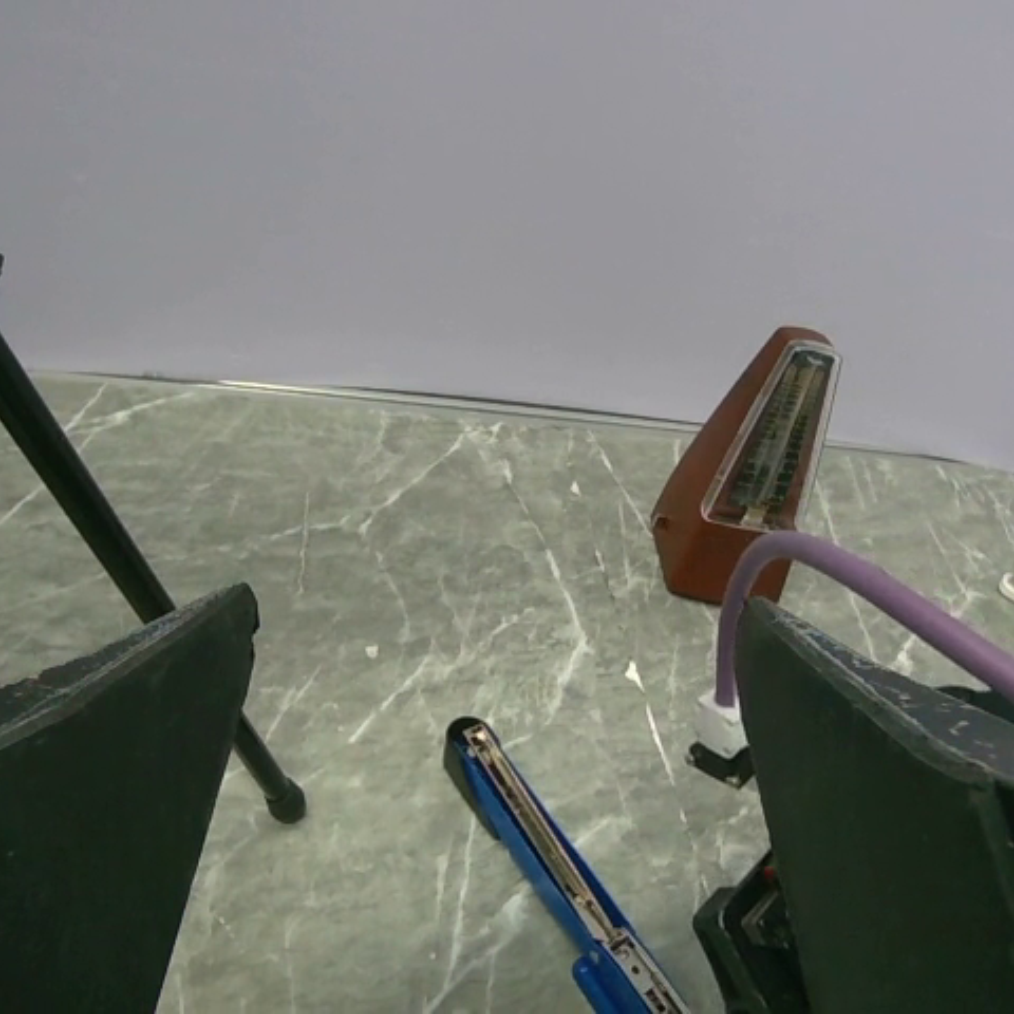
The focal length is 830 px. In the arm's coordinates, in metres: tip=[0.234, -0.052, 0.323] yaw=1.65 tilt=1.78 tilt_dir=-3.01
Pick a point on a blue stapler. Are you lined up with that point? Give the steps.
Blue stapler: pixel (615, 970)
Spot straight below the gripper: below the picture
Gap right in the picture ≈ 0.121 m
Gap up in the picture ≈ 0.066 m
Picture right, in the arm's axes = (cos(yaw), sin(yaw)) = (cos(1.65), sin(1.65)) = (-0.079, 0.997)
Picture up, in the arm's axes = (-sin(yaw), cos(yaw)) = (-0.997, -0.079)
Move = gap right · picture right + gap up · picture up = 0.121 · (-0.079, 0.997) + 0.066 · (-0.997, -0.079) = (-0.075, 0.115) m
Target = tip + move = (0.234, -0.052) + (-0.075, 0.115) = (0.159, 0.063) m
Distance to move = √((-0.075)² + 0.115²) = 0.137 m
Lined up (within 0.02 m)? 0.137 ≥ 0.02, so no
